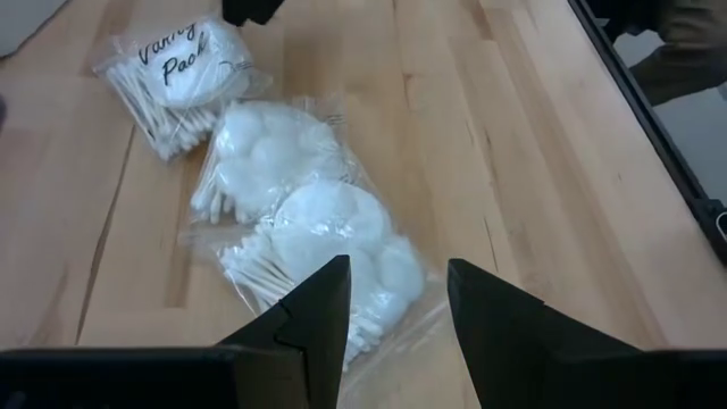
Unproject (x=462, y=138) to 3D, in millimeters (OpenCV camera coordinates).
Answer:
(66, -48, 253)

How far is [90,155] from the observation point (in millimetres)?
210

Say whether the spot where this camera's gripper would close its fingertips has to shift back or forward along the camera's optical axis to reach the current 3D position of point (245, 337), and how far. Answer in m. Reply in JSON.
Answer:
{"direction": "back", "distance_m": 0.048}

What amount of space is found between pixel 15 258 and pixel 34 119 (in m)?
0.090

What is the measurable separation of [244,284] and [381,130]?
133mm

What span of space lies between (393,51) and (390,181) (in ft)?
0.401

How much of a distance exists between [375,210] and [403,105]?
0.352ft

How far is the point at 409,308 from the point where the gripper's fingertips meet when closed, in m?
0.078

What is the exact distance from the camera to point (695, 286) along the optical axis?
0.220 meters

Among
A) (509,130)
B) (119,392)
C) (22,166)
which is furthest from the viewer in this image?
(509,130)

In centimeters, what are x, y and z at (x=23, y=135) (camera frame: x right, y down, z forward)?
(-19.8, -4.2, 21.0)

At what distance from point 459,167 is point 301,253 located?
12.4 centimetres

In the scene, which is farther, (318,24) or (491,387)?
(318,24)

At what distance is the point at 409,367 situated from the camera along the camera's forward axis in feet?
0.579

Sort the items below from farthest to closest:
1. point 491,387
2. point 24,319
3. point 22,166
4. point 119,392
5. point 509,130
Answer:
point 509,130 > point 22,166 > point 24,319 > point 491,387 > point 119,392

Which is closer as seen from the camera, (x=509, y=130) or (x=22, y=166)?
(x=22, y=166)

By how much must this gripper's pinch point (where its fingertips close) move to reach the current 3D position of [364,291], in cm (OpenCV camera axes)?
(-1.1, 2.0, 6.3)

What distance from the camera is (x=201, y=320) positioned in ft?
0.572

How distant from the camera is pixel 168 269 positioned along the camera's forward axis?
18.4 cm

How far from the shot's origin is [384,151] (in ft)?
0.782

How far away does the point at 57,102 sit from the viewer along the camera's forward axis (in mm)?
224

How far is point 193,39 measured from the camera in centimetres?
22.2

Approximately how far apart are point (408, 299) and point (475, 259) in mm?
54

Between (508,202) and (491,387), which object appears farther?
(508,202)

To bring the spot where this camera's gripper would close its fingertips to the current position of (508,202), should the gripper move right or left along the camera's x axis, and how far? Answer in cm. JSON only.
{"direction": "right", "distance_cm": 7.9}

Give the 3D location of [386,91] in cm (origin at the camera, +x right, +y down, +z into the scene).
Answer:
(1.5, -8.4, 26.6)

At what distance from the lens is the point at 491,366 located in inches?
3.09
